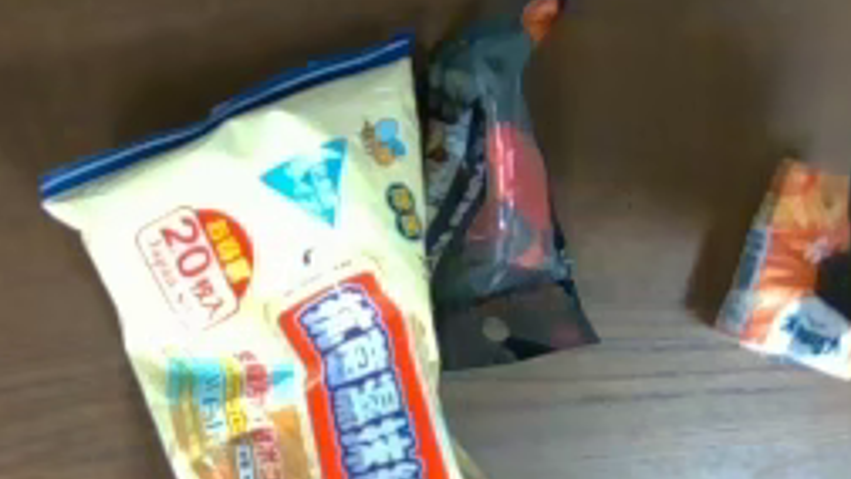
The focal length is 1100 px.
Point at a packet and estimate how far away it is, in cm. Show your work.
Position in the image: (498, 261)
Edges: (487, 18), (517, 360)
Size in pixels = √((517 − 487)² + (360 − 18)²) = 343 px
Actual size ≈ 12.3 cm
Depth = focal length × actual size / size in pixels = 1100 × 12.3 / 343 = 39.4 cm
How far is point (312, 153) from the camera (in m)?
0.358
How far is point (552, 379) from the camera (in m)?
0.428
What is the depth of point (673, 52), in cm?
42.3
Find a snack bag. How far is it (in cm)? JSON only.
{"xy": [251, 227], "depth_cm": 36.0}
